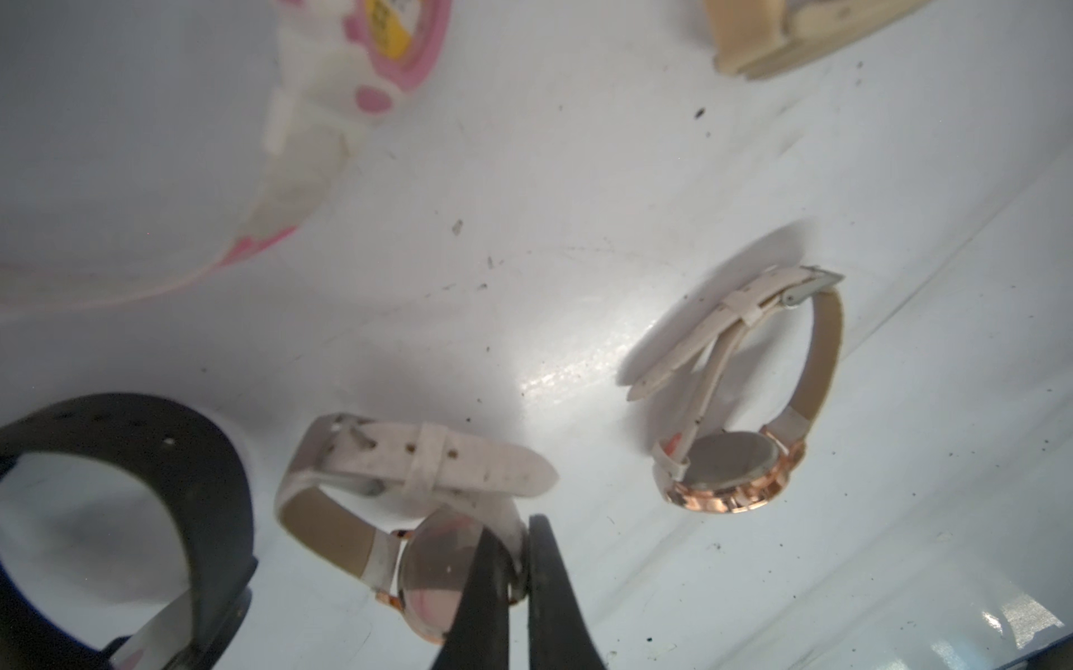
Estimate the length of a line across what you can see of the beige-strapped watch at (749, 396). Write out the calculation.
Physical span ≈ 6.3 cm
Opposite edges: (658, 485), (841, 308)
Span in the image = √((841 - 658)² + (485 - 308)²) = 255 px
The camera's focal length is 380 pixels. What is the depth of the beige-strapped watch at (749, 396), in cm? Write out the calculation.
Depth = focal length · physical span / span in the image = 380 · 6.3 / 255 = 9.4 cm
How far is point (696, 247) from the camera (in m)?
0.09
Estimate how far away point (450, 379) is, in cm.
9.5
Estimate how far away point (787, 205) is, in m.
0.09
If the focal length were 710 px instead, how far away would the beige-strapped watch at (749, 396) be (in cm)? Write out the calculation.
Depth = focal length · physical span / span in the image = 710 · 6.3 / 255 = 17.5 cm
